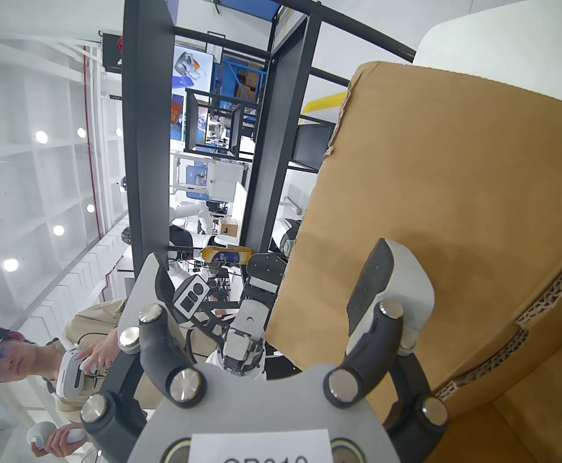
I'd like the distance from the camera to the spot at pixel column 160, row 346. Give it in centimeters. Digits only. 6.6
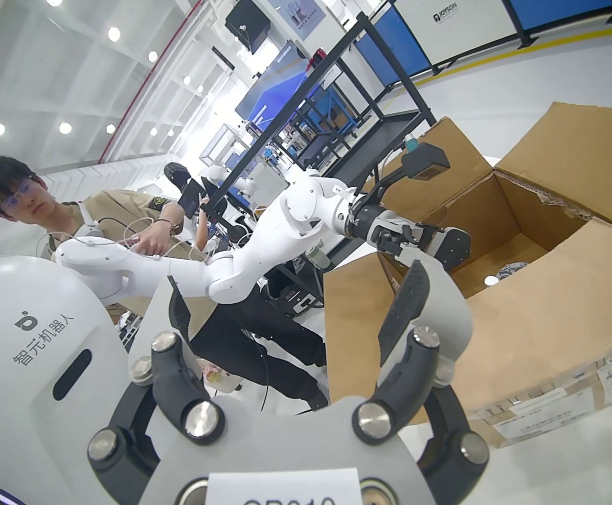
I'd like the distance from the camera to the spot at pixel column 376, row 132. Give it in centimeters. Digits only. 100.7
